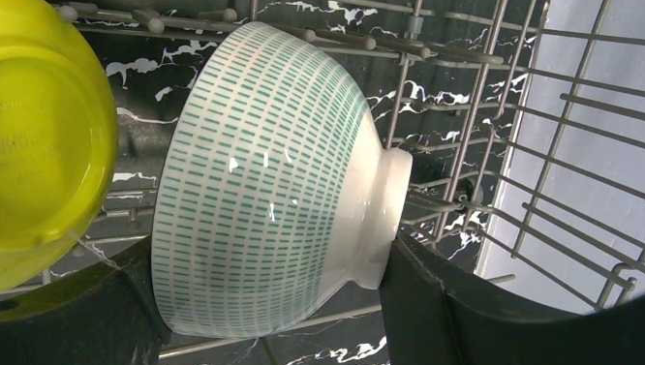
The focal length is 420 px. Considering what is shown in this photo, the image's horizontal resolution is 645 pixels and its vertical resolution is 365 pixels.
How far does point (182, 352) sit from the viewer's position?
34.4cm

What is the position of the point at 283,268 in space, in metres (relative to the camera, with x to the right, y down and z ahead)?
(-0.011, 0.023, 0.114)

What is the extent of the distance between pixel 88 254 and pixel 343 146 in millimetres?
232

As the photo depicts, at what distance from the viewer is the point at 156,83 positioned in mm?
249

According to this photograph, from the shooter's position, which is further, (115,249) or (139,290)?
(115,249)

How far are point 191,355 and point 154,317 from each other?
0.907 ft

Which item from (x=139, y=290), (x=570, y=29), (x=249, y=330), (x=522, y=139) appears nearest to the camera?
(x=139, y=290)

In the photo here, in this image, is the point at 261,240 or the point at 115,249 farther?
the point at 115,249

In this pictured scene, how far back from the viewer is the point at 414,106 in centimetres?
35.0

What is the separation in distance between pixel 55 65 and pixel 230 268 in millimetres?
77

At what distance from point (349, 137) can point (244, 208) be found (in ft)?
0.122

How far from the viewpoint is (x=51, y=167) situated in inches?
4.90

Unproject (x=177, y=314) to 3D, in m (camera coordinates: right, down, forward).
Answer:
(-0.040, 0.036, 0.113)

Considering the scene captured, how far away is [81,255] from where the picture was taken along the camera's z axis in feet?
0.889

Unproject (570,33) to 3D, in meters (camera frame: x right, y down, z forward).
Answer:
(0.202, -0.122, 0.349)

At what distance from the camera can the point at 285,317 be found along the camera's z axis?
125 mm

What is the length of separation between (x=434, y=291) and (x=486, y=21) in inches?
12.49

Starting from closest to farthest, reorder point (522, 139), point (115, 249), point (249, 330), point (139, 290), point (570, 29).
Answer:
point (139, 290) → point (249, 330) → point (115, 249) → point (570, 29) → point (522, 139)

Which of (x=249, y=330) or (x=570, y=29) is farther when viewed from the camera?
(x=570, y=29)

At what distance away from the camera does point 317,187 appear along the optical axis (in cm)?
11.3

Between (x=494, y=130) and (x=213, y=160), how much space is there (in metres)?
0.356

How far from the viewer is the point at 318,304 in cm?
13.4

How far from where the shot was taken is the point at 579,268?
0.409 meters
